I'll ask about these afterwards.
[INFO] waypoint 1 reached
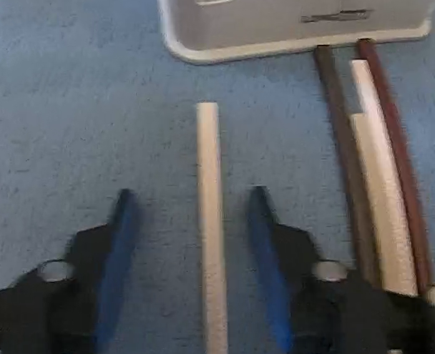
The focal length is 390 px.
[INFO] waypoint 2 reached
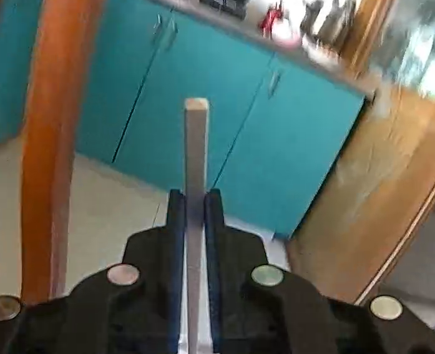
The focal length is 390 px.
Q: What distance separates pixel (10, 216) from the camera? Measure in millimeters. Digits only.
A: 1138
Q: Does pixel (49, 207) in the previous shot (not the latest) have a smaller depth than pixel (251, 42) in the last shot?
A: Yes
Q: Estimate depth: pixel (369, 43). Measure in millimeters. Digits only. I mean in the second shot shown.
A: 1730
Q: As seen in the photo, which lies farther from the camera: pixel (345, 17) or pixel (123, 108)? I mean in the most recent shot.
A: pixel (345, 17)
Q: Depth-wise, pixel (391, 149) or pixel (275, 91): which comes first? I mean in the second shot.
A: pixel (391, 149)
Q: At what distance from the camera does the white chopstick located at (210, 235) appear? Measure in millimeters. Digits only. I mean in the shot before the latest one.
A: 144
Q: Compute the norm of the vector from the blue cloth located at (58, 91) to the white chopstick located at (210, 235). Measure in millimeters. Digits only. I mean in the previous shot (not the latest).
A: 97
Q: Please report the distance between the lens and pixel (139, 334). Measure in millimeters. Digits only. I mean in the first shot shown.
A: 131
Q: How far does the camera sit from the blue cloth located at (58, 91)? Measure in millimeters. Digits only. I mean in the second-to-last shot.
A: 166
